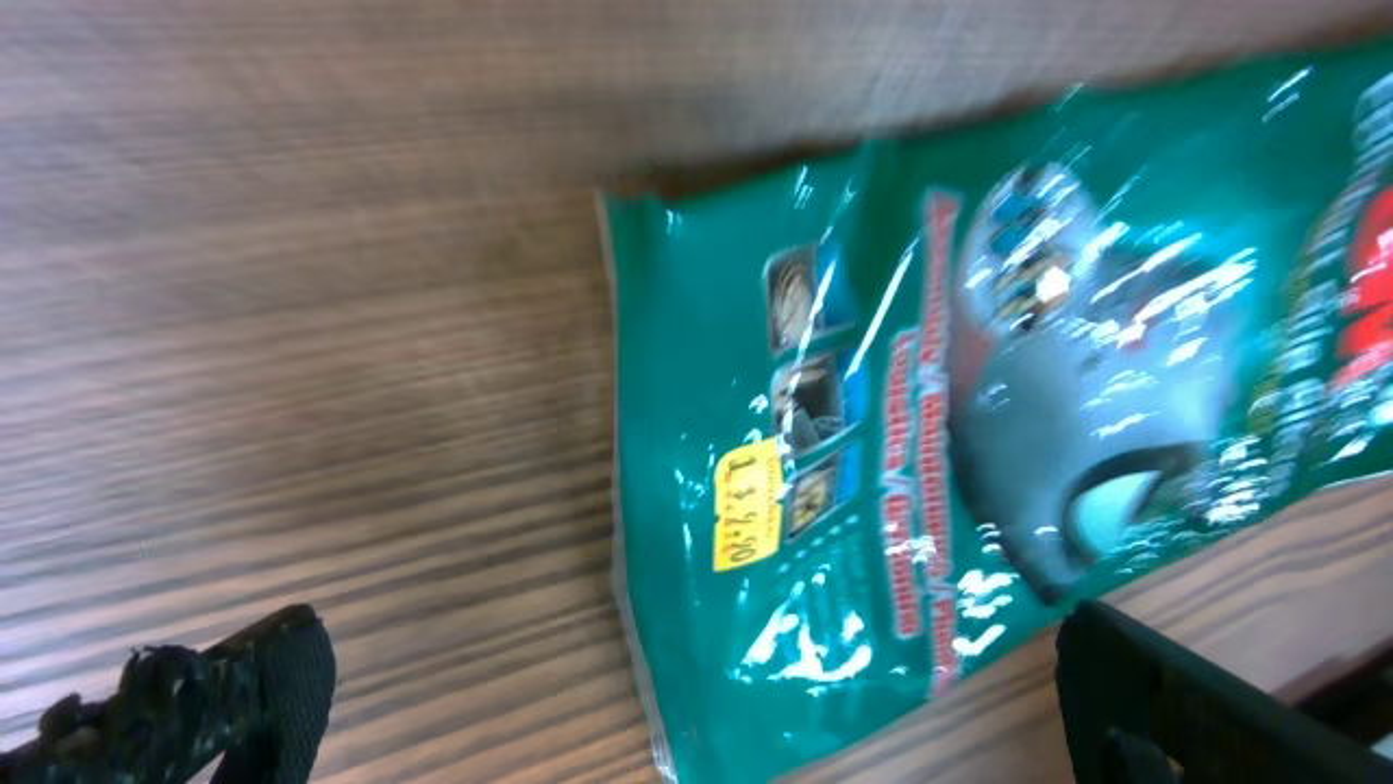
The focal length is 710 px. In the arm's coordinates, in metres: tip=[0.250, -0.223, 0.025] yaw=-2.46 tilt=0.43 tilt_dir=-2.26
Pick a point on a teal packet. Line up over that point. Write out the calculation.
Teal packet: at (1008, 338)
Going straight down, the gripper lands at: (624, 537)
Gap right in the picture: about 0.080 m
Gap up in the picture: about 0.027 m
Picture right, in the arm's axes = (cos(yaw), sin(yaw)) = (cos(-2.46), sin(-2.46)) = (-0.777, -0.630)
Picture up, in the arm's axes = (-sin(yaw), cos(yaw)) = (0.630, -0.777)
Move = gap right * picture right + gap up * picture up = 0.080 * (-0.777, -0.630) + 0.027 * (0.630, -0.777) = (-0.045, -0.071) m
New position = tip + move = (0.250, -0.223) + (-0.045, -0.071) = (0.205, -0.294) m
Length of the move = sqrt((-0.045)^2 + (-0.071)^2) = 0.084 m
Lined up to begin with (within 0.02 m)? 0.084 >= 0.02, so no
